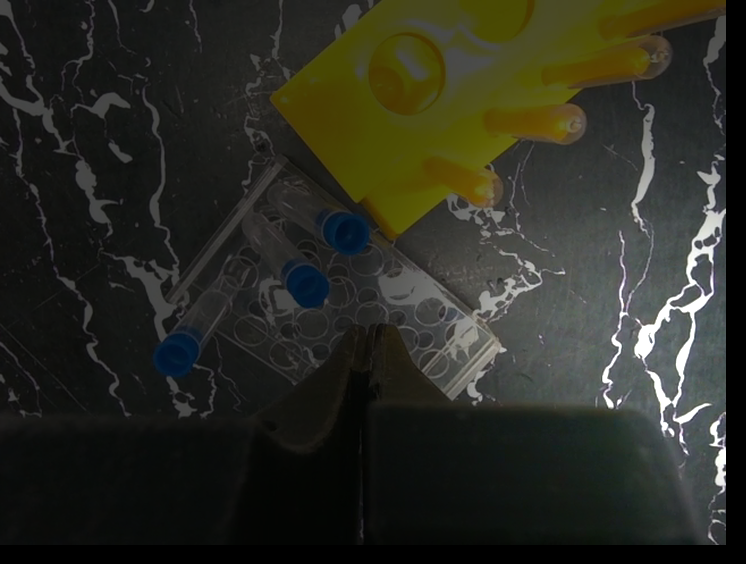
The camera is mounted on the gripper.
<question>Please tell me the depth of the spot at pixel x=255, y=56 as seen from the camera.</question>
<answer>around 217 millimeters</answer>
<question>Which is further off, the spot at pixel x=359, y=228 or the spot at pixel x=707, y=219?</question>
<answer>the spot at pixel x=707, y=219</answer>
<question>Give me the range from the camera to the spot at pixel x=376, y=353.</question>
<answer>around 115 millimeters</answer>
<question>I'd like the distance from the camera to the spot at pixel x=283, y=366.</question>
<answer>around 261 millimeters</answer>
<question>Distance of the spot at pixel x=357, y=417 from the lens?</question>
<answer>around 82 millimeters</answer>
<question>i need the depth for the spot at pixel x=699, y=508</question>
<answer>around 310 millimeters</answer>
